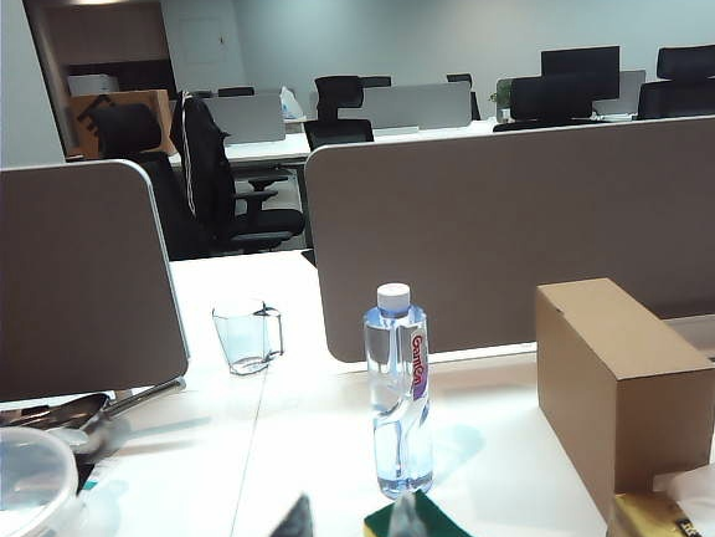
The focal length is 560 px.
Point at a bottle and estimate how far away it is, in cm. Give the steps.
Location: (395, 325)
Edges: (370, 392), (427, 389)
Size in the image = sqrt((427 - 370)^2 + (392 - 389)^2) = 57 px
Physical size ≈ 5.8 cm
Distance from the camera = focal length * physical size / size in the image = 560 * 5.8 / 57 = 57.0 cm
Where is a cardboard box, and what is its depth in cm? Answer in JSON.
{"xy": [627, 393], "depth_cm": 48.6}
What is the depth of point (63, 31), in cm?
493.2
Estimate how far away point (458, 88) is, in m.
4.38
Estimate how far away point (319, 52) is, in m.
5.09
